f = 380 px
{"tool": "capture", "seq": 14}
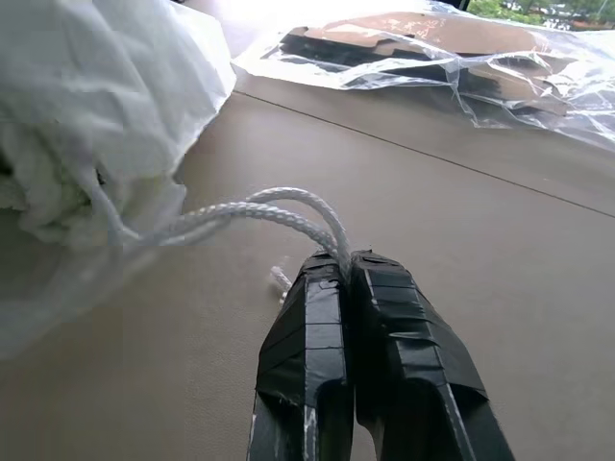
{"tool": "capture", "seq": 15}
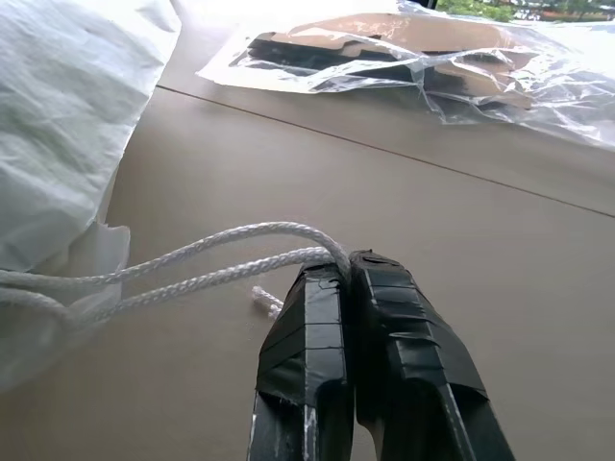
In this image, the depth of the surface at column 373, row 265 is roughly 3 inches.
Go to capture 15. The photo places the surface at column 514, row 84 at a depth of 11 inches.
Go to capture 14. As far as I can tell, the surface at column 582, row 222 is 8 inches from the camera.
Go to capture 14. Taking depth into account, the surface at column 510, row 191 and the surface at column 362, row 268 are 6 inches apart.
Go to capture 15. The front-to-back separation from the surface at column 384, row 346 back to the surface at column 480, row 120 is 8 inches.
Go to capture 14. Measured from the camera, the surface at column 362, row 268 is 3 inches away.
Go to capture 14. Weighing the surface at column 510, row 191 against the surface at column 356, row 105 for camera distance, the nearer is the surface at column 510, row 191.
